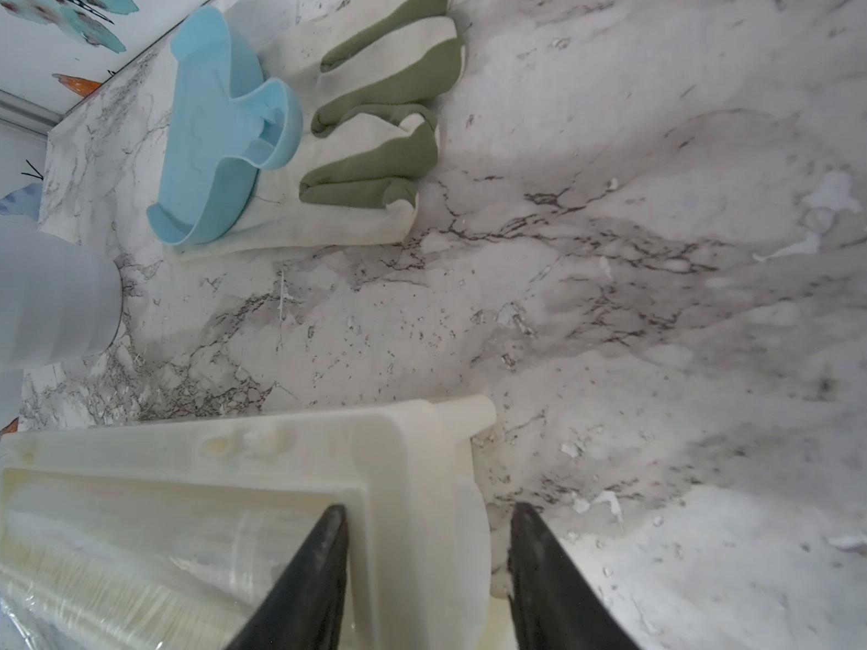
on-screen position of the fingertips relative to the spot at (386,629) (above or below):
Above.
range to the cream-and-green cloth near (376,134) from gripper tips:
16.1 cm.
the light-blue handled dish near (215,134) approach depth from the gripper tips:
22.4 cm.
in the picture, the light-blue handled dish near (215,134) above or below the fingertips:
Above.
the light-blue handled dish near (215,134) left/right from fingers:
14.8 cm left.
